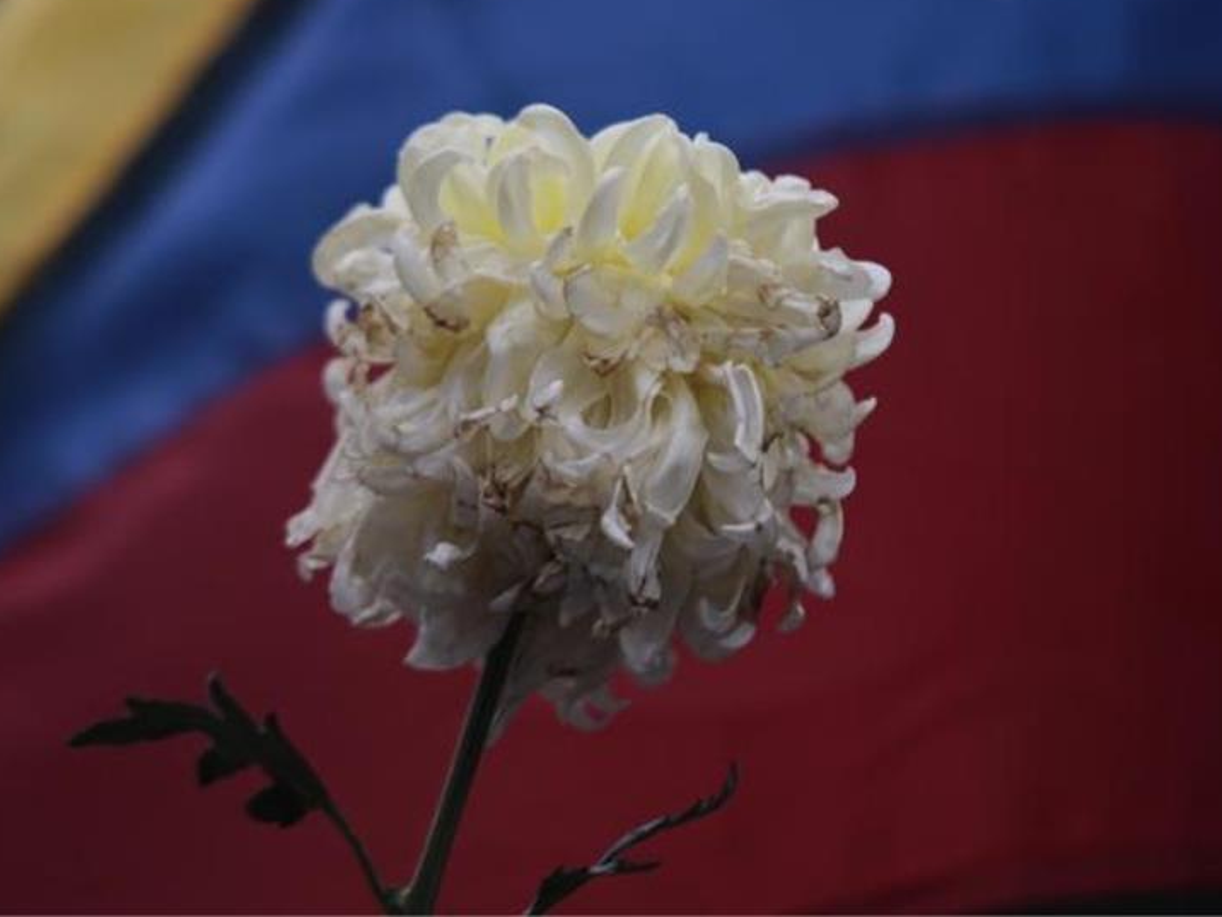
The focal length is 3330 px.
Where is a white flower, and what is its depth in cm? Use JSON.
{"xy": [586, 398], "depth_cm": 55.5}
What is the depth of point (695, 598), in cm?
56.5
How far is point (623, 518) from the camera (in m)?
0.549
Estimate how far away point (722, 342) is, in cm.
55.9
